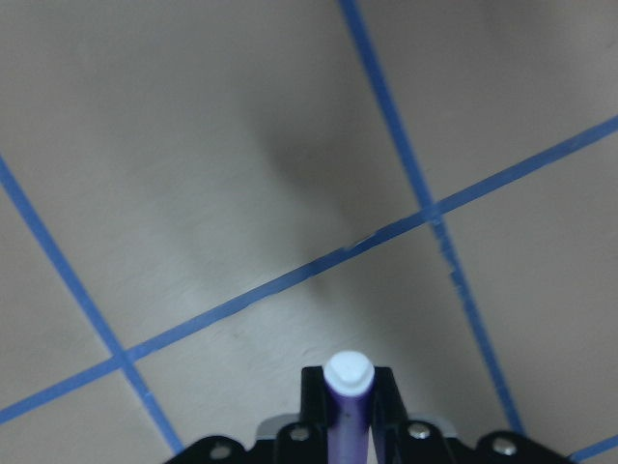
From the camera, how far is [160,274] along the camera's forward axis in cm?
33.0

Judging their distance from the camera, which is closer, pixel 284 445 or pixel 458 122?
pixel 284 445

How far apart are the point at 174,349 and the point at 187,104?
0.18 m

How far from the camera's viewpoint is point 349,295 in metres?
0.34

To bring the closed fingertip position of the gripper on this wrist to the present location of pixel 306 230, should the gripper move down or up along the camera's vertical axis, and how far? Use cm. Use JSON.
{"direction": "up", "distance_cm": 6.0}

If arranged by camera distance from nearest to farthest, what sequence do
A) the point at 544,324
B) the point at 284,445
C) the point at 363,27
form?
the point at 284,445 → the point at 363,27 → the point at 544,324

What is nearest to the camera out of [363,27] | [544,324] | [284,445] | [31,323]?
[284,445]

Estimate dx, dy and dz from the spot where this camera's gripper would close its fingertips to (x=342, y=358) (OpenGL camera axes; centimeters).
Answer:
(-0.3, 1.8, 1.9)

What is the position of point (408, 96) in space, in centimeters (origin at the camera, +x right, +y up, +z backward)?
(6.9, 9.7, -31.6)

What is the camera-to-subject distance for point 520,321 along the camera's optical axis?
0.35 m

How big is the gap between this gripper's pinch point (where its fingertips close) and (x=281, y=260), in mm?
179

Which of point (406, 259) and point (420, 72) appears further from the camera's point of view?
point (406, 259)

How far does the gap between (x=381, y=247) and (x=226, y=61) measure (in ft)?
0.56

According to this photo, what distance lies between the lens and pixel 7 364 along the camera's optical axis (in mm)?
337

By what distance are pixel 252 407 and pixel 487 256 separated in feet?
0.71

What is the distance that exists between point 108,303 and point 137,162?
10.7cm

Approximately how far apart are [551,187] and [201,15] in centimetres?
27.8

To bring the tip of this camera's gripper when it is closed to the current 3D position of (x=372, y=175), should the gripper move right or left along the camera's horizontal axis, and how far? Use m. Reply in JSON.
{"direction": "right", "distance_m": 0.031}

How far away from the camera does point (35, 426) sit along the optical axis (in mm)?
347

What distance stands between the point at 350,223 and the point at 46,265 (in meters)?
0.22

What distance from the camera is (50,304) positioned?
0.33 meters

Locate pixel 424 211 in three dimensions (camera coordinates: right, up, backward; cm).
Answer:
(8.3, 1.7, -33.1)

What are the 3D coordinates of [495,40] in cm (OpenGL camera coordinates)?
(12.8, 13.4, -31.0)

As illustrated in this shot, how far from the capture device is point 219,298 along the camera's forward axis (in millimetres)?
335

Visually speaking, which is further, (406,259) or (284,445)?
(406,259)

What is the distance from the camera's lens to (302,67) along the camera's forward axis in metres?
0.31

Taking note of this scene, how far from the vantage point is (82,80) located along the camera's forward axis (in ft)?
1.00
